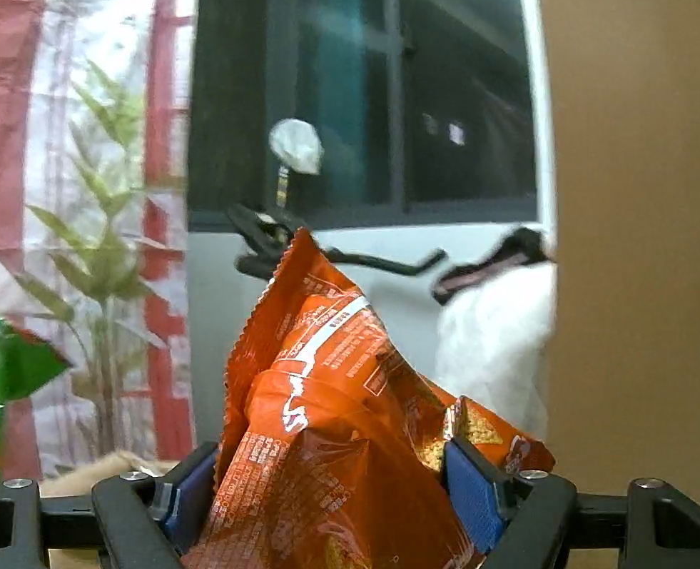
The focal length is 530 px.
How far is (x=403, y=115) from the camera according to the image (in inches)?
70.32

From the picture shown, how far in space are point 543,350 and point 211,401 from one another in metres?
1.296

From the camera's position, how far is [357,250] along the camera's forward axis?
166.8 centimetres

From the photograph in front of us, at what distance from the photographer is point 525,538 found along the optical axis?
2.77 inches

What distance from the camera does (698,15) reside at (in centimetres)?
47.0

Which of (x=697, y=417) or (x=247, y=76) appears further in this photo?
(x=247, y=76)

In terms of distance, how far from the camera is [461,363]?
87.2 centimetres

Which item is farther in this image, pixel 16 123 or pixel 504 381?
pixel 16 123

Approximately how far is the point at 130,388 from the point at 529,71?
1.408m

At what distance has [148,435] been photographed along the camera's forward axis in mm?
1195

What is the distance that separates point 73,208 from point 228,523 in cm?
113.7

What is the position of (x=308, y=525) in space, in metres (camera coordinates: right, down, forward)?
(-0.009, 0.054, 0.112)

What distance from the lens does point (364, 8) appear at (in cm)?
189.3

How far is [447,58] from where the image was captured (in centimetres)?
166.5

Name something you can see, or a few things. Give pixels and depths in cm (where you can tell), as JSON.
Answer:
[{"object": "brown cardboard box", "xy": [103, 470]}, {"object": "orange snack bag", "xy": [331, 441], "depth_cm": 11.7}]

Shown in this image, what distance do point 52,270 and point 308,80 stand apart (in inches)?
56.50

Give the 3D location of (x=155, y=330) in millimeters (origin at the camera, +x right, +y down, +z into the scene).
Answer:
(-465, 105, 1218)

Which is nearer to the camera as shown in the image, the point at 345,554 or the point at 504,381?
the point at 345,554
